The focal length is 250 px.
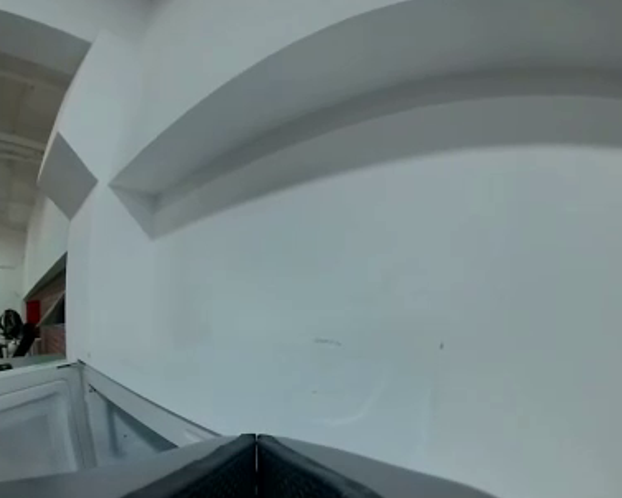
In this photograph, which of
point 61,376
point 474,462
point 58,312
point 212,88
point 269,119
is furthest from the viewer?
point 58,312

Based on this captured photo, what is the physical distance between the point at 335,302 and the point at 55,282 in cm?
250.9

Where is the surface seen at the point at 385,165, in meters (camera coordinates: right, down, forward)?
(0.121, -0.137, 0.416)

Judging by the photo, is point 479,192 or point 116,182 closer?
point 479,192

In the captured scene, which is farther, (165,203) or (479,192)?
(165,203)

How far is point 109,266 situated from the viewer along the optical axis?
566mm

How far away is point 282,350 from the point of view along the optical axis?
42.1cm

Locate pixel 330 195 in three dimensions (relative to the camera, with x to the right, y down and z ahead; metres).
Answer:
(0.035, -0.094, 0.449)

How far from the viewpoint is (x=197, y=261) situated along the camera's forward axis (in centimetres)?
57.5

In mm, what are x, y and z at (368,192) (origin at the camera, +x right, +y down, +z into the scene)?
(94, -94, 419)

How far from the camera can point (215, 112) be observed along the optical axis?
1.506ft

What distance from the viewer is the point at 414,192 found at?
1.266 feet

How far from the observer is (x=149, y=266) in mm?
677

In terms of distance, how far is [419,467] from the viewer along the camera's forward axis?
10.83 inches

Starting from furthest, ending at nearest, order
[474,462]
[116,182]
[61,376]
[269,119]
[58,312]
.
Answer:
[58,312]
[116,182]
[269,119]
[474,462]
[61,376]

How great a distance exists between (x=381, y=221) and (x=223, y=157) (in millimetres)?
420

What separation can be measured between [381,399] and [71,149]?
3.167 ft

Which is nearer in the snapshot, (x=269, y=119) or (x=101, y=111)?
(x=269, y=119)

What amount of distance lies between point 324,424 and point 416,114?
0.542 m

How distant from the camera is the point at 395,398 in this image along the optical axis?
32.4cm

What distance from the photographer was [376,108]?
1.452ft

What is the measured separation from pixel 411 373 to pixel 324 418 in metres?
0.165

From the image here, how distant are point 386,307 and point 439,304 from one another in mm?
75
